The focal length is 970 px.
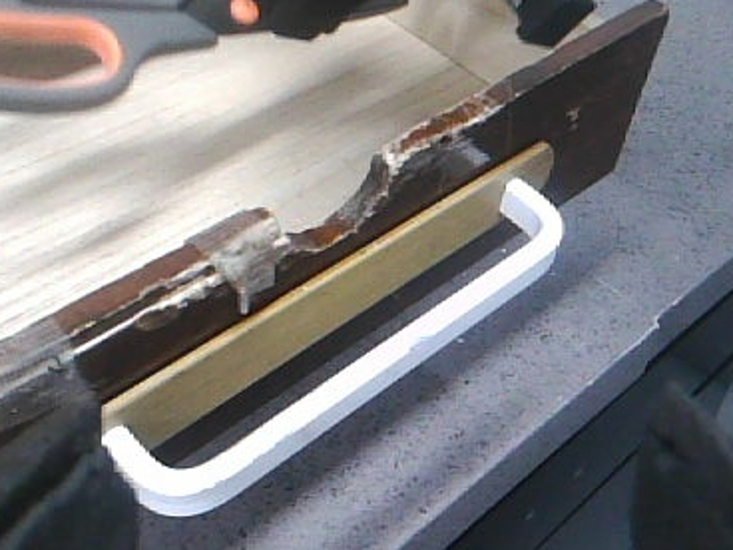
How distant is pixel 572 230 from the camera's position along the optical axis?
53.2 cm

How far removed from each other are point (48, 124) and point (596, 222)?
0.294m

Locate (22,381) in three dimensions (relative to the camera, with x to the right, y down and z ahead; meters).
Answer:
(-0.078, 0.024, 0.226)

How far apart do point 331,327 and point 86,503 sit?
0.200 m

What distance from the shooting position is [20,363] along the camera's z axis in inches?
8.82

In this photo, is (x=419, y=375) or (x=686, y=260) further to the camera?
(x=686, y=260)

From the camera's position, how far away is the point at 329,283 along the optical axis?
28.8 centimetres

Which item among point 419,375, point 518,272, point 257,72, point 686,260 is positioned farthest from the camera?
point 686,260

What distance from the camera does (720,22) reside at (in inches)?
26.97

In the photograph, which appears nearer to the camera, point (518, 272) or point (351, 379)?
point (351, 379)

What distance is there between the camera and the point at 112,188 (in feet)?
1.201

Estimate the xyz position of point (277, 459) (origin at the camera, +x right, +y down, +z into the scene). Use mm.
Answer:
(-24, 49, 264)

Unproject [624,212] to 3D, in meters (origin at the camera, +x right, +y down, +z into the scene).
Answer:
(0.144, -0.035, 0.542)

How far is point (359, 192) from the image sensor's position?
0.290 metres

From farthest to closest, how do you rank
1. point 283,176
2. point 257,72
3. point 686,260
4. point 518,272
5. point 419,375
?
point 686,260
point 419,375
point 257,72
point 283,176
point 518,272

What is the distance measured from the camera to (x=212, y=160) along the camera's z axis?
380 millimetres

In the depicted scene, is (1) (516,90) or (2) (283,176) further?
(2) (283,176)

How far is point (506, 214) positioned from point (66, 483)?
0.817 feet

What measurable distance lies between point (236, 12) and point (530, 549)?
1.179 feet

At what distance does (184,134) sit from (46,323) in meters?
0.176

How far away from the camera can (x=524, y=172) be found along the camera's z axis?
1.094ft

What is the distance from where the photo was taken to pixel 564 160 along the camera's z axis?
1.170 ft

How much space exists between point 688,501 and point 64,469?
0.211ft
